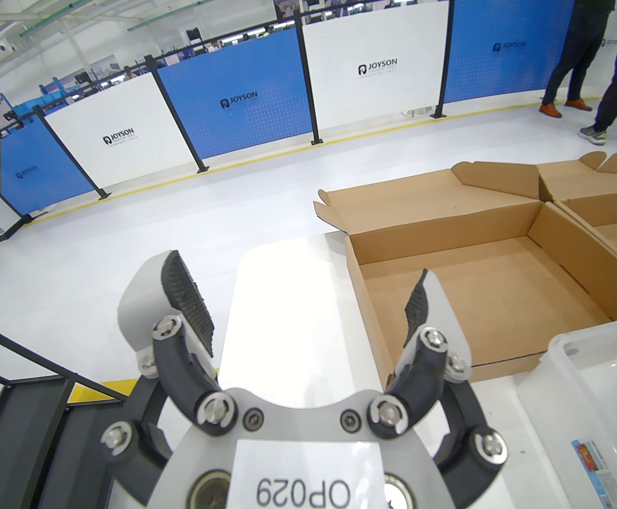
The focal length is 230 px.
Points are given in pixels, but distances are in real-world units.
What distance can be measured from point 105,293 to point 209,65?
2.203 m

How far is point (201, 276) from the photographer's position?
4.839 feet

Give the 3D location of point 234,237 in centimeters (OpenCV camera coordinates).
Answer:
(-47.7, -15.3, 169.4)

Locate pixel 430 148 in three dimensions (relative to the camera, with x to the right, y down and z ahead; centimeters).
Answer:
(119.1, -100.5, 204.6)

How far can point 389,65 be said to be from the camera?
221.9cm

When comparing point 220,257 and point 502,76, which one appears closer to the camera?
point 220,257

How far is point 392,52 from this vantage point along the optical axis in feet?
7.039

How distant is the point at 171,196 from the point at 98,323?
1457 mm

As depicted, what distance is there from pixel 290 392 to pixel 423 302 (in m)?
0.236

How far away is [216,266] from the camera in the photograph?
4.981ft

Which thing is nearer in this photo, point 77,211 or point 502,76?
point 502,76

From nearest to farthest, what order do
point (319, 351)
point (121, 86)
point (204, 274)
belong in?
1. point (319, 351)
2. point (204, 274)
3. point (121, 86)

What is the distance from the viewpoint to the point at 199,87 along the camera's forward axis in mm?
2203

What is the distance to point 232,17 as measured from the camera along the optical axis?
2.860m

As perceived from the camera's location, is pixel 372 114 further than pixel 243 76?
Yes

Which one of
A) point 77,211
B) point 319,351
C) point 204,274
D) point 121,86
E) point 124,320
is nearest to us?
point 124,320

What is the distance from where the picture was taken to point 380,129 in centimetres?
255.6

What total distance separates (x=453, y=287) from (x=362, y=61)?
9.048 ft

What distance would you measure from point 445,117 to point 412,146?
0.823 meters

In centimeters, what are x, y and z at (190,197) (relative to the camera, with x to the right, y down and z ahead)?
(-108.6, -60.5, 226.8)

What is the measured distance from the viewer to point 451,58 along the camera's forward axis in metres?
2.160

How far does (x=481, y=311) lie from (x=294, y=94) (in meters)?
2.756

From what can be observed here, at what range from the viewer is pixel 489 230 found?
1.200 feet
